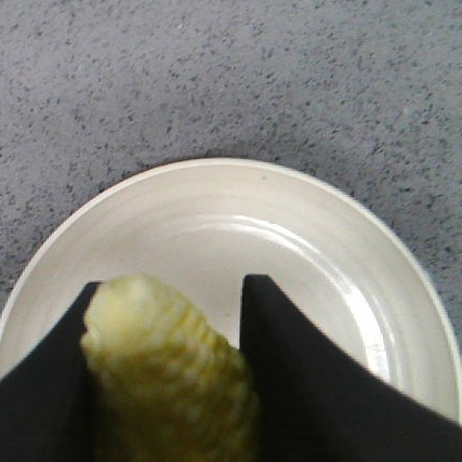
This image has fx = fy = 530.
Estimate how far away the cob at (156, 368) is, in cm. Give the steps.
Real size ~ 2.5 cm
Edges: (88, 368), (248, 368)
Size in pixels = 248 - 88 = 160 px
Distance from the camera = focal length * real size / size in pixels = 530 * 2.5 / 160 = 8.3 cm
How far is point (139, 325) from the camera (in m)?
0.093
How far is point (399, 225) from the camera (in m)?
0.261
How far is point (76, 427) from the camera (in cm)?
6.5
